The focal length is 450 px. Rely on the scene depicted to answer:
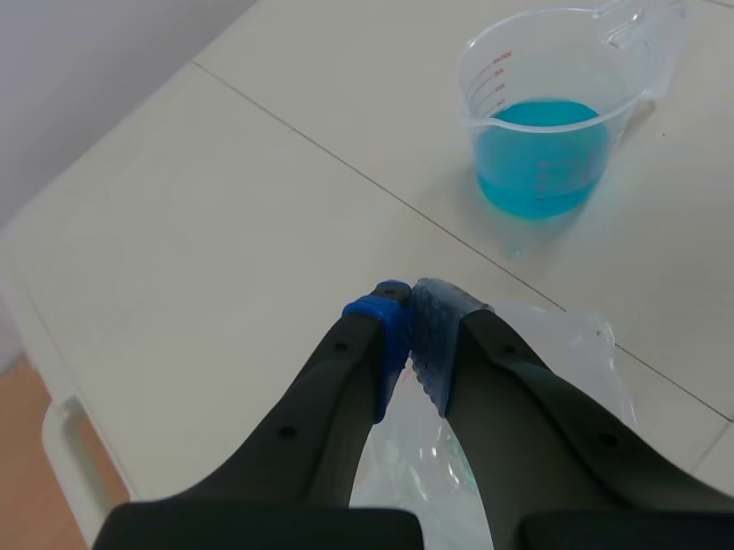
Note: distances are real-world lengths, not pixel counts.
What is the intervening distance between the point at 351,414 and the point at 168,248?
0.323 metres

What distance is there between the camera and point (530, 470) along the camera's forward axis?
0.070 metres

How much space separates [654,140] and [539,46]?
3.83 inches

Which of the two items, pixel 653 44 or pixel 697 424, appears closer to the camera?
pixel 697 424

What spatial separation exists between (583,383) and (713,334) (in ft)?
0.228

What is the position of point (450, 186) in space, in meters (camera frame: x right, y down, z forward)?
(0.054, -0.067, 0.308)

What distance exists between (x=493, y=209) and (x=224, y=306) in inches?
7.68

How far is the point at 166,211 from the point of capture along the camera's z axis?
1.220 feet

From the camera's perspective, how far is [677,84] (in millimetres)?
296

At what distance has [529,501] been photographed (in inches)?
2.75

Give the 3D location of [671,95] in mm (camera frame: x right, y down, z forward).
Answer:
(197, -124, 293)

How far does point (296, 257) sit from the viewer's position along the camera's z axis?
318mm

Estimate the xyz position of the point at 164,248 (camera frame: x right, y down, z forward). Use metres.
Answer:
(-0.163, -0.029, 0.355)

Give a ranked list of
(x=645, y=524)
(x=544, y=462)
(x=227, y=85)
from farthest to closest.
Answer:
1. (x=227, y=85)
2. (x=544, y=462)
3. (x=645, y=524)

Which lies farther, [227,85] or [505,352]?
[227,85]

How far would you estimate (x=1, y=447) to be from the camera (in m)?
0.585

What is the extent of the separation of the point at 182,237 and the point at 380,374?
0.304m

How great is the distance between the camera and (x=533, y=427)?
68mm

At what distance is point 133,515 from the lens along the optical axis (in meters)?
0.043

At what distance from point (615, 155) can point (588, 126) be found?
9.6cm

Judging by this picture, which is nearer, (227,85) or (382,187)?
(382,187)

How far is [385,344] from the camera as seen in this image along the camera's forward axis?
98 mm

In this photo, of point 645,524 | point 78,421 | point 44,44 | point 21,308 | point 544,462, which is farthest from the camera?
point 44,44
